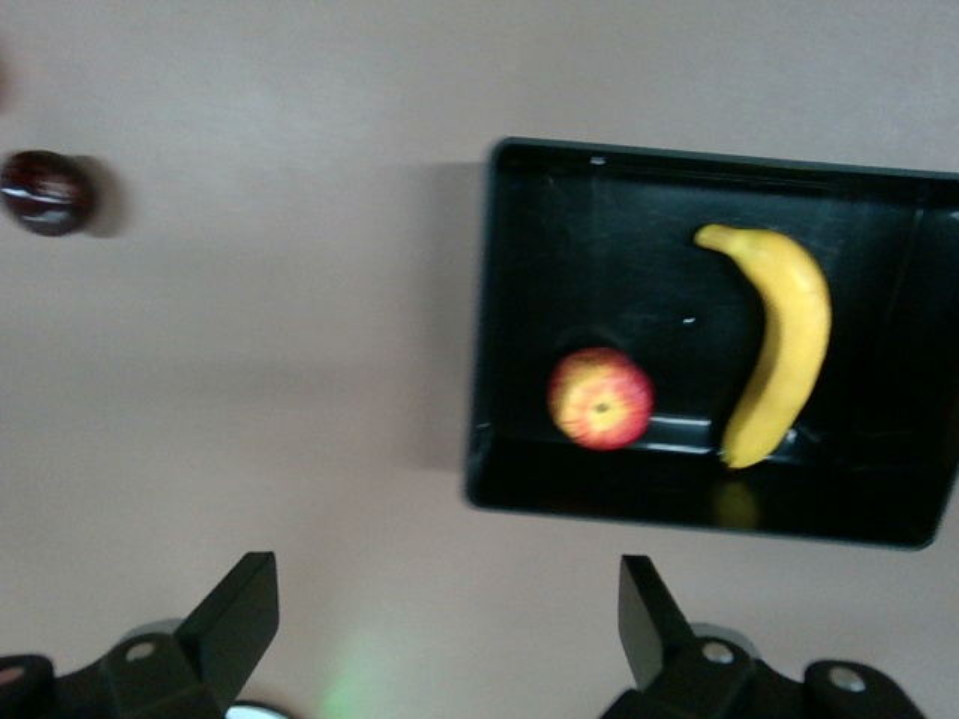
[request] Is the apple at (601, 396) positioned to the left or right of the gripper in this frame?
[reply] In the photo, the apple at (601, 396) is found to the right of the gripper.
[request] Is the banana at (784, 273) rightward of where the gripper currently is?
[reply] yes
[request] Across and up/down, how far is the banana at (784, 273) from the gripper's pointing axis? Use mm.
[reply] The alignment correction needed for the banana at (784, 273) in the end effector's frame is 217 millimetres to the right and 105 millimetres up.
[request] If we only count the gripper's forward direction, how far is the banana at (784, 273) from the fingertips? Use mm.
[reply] The fingertips would draw even with the banana at (784, 273) after a forward move of 245 millimetres.
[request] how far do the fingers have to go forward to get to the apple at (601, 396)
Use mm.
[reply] The forward distance from the fingertips along the approach axis to the apple at (601, 396) is 246 millimetres.
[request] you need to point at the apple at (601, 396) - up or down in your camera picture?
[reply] For the jaws to point directly at the apple at (601, 396), the camera frame direction is up.
